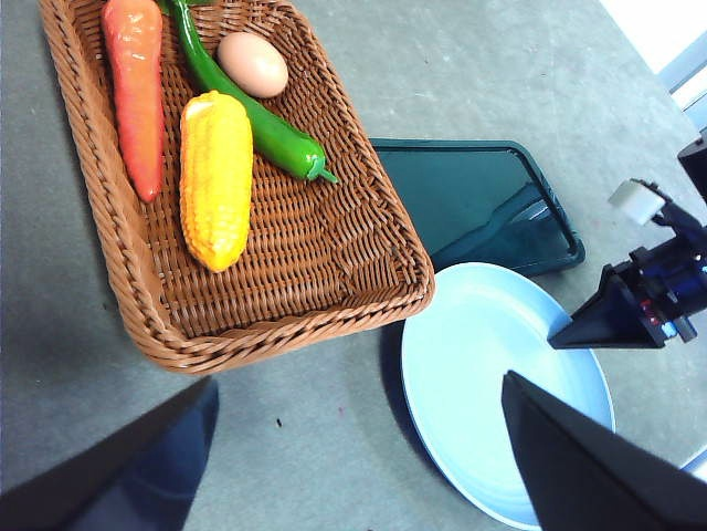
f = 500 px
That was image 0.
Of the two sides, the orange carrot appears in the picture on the left.
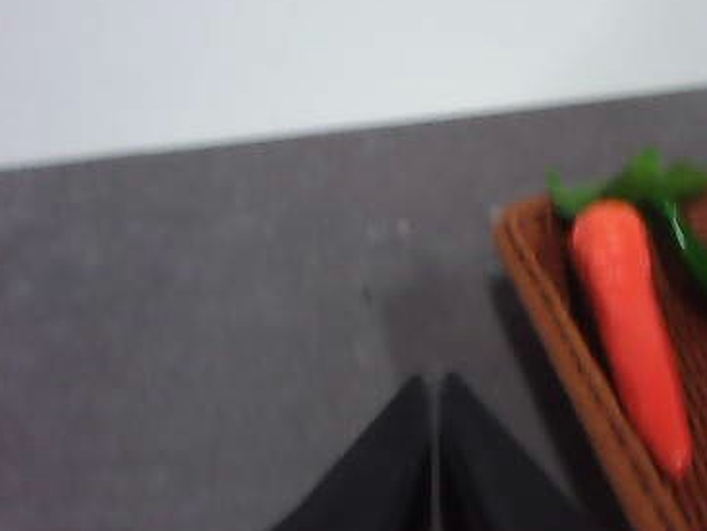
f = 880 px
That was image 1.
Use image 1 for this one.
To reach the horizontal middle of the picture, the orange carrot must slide left.
